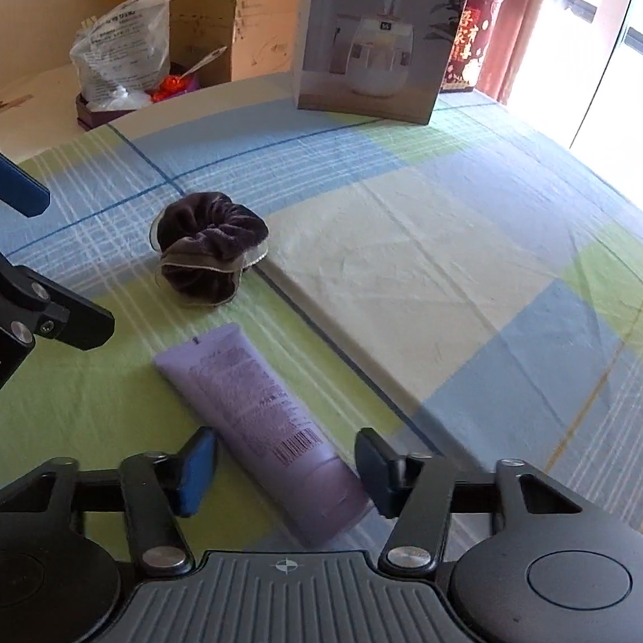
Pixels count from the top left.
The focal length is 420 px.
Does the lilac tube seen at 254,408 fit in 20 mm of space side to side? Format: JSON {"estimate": false}
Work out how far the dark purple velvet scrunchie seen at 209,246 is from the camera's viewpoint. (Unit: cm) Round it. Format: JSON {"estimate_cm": 18}
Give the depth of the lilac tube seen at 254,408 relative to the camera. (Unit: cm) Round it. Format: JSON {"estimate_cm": 15}
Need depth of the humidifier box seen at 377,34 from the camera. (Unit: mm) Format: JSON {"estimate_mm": 282}
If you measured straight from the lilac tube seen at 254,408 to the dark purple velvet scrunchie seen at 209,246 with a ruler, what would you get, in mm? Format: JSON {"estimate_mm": 77}
